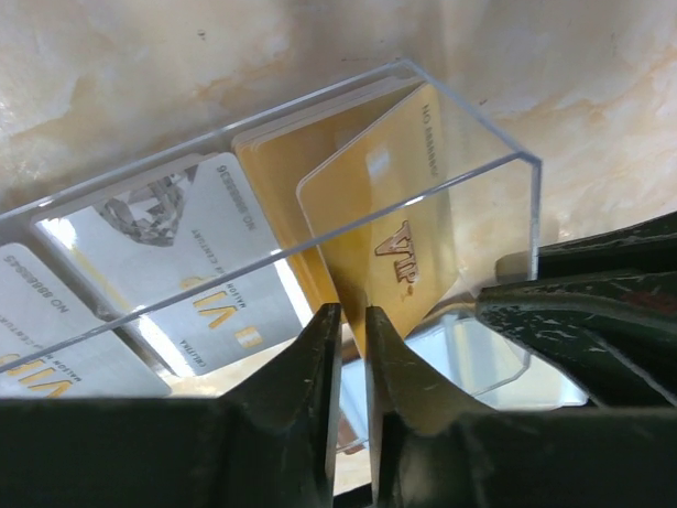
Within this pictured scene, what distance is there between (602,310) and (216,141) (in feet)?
0.373

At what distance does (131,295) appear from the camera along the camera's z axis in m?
0.162

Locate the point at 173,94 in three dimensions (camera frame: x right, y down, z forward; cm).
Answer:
(-4.6, -4.4, 13.2)

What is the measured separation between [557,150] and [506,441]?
178 millimetres

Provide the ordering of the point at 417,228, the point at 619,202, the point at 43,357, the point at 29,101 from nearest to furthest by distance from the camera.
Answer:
the point at 29,101
the point at 417,228
the point at 43,357
the point at 619,202

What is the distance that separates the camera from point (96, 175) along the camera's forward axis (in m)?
0.141

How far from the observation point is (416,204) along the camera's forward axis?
14.9cm

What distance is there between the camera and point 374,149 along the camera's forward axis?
0.439 ft

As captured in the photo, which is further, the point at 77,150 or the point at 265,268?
the point at 265,268

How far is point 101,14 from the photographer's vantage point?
0.116 m

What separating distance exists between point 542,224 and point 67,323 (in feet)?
0.636

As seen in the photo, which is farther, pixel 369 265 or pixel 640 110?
pixel 640 110

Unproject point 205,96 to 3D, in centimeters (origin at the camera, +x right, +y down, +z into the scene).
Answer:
(-3.8, -4.4, 13.5)

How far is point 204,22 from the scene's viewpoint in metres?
0.123

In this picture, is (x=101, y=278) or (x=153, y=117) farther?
(x=101, y=278)

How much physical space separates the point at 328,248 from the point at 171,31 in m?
0.070

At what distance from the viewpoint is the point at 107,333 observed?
6.71 inches

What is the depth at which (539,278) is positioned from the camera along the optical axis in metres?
0.130

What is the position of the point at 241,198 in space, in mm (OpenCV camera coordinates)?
(-30, -17, 147)

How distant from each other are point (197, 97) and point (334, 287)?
0.067 m

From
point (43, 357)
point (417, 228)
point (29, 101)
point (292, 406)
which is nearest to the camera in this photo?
point (292, 406)

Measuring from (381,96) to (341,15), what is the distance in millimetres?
24

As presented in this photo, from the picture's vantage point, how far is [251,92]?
0.138 m
